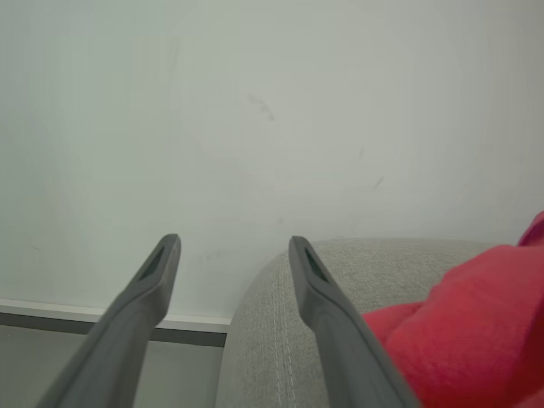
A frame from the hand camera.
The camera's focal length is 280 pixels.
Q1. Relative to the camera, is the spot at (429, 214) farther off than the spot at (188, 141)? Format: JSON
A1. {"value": true}

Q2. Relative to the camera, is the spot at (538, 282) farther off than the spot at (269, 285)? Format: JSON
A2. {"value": false}

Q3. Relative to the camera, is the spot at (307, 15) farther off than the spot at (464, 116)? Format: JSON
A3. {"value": false}

